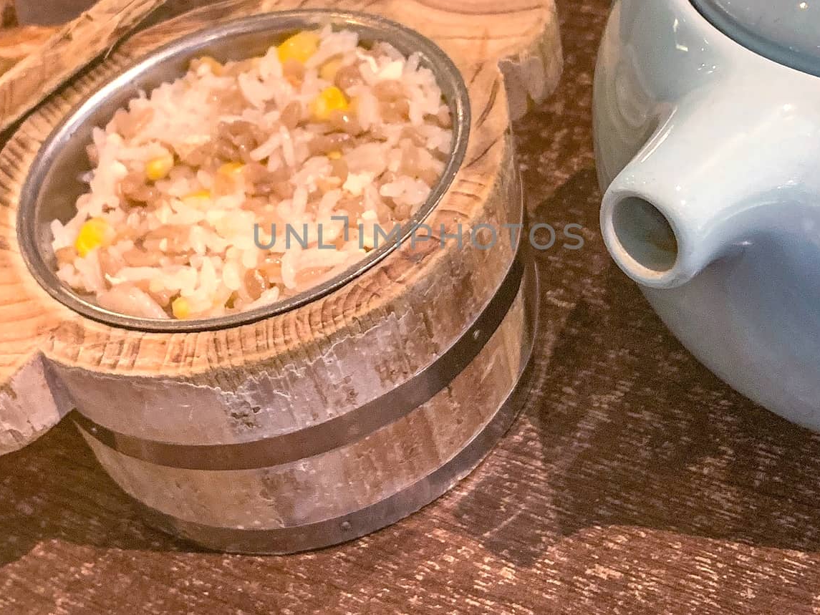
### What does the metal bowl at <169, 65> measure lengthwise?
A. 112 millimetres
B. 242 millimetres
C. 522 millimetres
A.

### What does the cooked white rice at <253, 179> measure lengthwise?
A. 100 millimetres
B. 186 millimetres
A.

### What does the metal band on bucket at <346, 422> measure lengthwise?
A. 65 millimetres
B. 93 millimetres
B.

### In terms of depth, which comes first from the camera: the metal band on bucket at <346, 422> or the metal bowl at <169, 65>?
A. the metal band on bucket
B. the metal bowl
A.

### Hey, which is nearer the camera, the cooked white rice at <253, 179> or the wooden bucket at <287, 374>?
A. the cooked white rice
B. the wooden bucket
B.

